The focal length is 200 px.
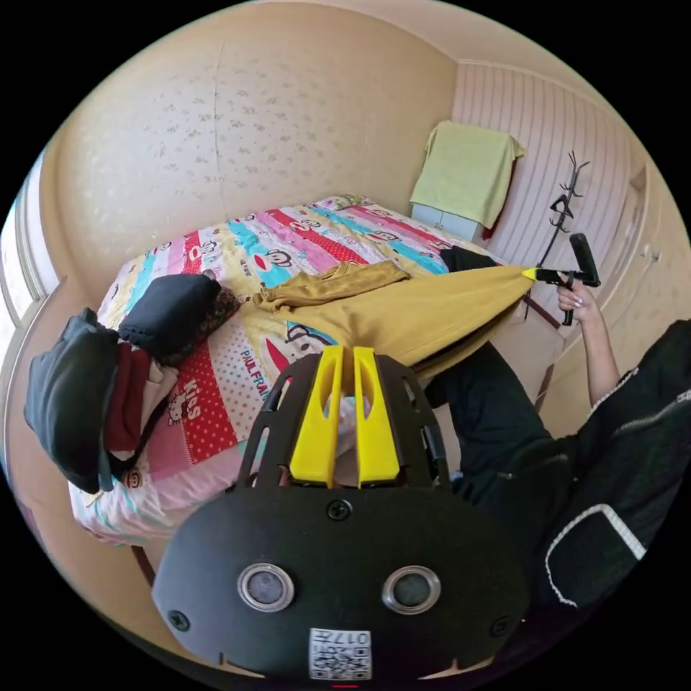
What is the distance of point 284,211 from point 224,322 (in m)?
1.263

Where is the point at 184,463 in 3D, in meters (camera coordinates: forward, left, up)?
(0.285, 0.325, -0.220)

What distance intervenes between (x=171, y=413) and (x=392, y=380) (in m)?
0.515

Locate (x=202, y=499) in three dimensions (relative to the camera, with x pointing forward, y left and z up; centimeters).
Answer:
(28.0, 29.8, -30.0)

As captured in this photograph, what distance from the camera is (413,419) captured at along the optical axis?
7.8cm

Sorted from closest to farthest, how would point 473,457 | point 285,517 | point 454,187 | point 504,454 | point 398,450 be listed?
point 285,517
point 398,450
point 504,454
point 473,457
point 454,187

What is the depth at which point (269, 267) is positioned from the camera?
738 mm

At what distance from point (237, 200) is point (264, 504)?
1.820 m

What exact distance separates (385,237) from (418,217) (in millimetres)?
1523

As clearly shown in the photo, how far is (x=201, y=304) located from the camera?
0.424 metres

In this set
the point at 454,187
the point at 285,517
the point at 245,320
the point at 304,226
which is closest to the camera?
the point at 285,517

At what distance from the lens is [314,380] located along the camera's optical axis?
9.6cm

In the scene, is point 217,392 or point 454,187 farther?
point 454,187

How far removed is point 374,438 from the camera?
7.2 cm

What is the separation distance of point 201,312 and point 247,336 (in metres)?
0.145

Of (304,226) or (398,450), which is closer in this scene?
(398,450)

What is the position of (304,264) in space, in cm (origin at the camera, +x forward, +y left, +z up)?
(77.5, 18.0, 35.6)

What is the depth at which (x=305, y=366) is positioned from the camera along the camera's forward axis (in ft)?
0.342

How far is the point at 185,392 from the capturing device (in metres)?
0.387

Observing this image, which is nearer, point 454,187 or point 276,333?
point 276,333

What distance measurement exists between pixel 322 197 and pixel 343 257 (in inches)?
46.81

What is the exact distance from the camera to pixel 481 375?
49.5 centimetres

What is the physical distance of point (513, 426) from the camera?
1.184 feet
